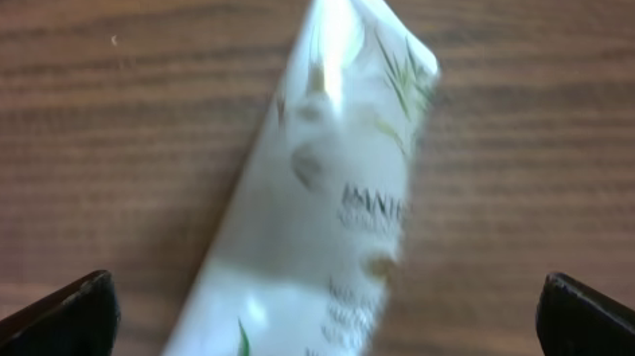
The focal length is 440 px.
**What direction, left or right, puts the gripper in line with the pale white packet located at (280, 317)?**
left

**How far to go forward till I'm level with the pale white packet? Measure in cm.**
4.4cm

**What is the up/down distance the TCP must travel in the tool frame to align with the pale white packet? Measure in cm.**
down by 5.4cm

